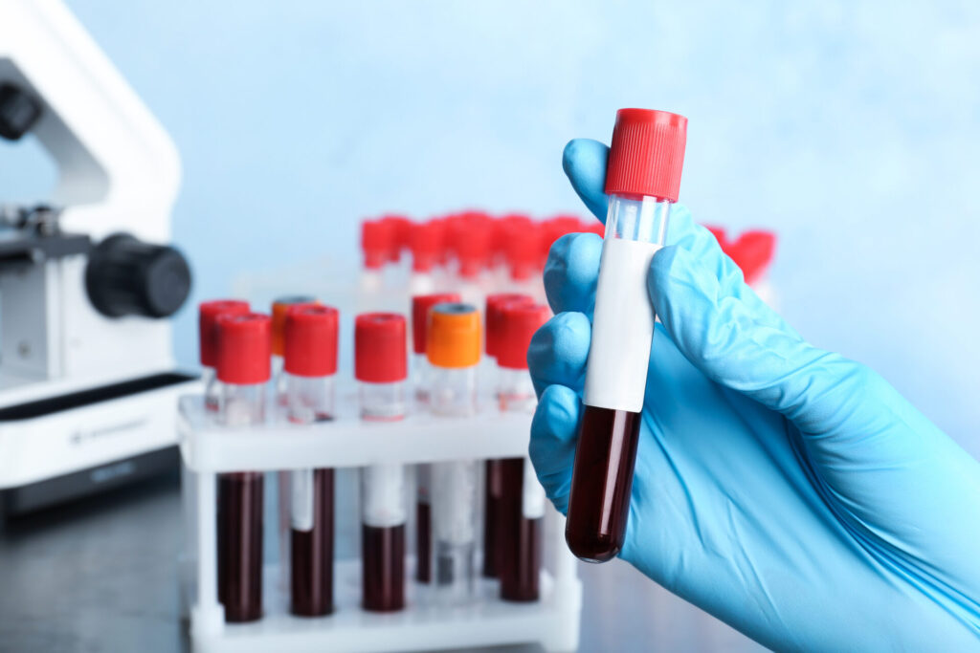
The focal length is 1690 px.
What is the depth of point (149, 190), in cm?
65.1
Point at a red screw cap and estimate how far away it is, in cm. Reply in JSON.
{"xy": [647, 154], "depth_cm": 38.0}
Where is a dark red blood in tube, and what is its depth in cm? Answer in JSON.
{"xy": [602, 484], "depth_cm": 38.0}
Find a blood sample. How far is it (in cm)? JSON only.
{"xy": [620, 328], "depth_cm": 38.0}
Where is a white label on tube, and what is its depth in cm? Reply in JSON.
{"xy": [621, 328], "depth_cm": 38.0}
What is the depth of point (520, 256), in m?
0.67
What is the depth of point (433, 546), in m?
0.50
